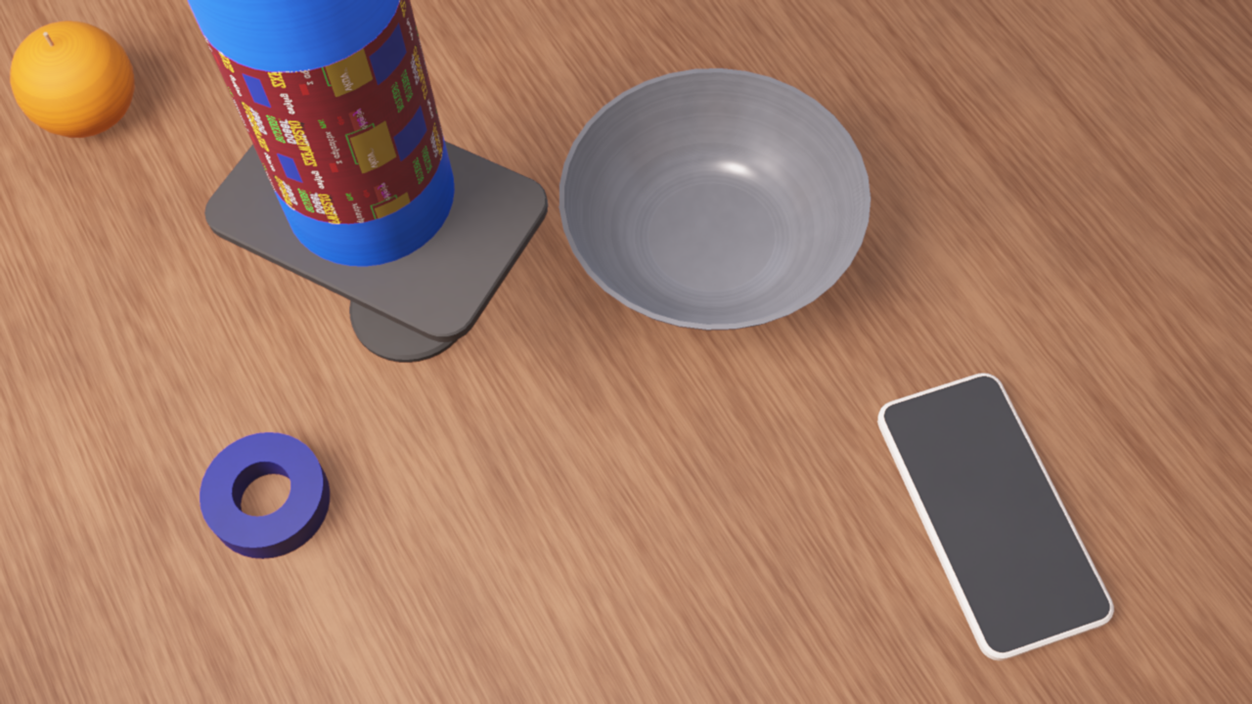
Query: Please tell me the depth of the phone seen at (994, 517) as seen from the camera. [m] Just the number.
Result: 0.743
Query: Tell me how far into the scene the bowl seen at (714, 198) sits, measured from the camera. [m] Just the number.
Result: 0.845
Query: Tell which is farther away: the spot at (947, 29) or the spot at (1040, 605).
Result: spot at (947, 29)
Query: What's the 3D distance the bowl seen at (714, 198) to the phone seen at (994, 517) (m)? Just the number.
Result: 0.253
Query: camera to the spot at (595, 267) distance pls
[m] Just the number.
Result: 0.786
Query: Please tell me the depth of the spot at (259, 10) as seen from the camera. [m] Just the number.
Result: 0.532
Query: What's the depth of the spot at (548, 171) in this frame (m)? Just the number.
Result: 0.863
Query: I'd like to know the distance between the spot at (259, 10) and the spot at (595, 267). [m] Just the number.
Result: 0.294
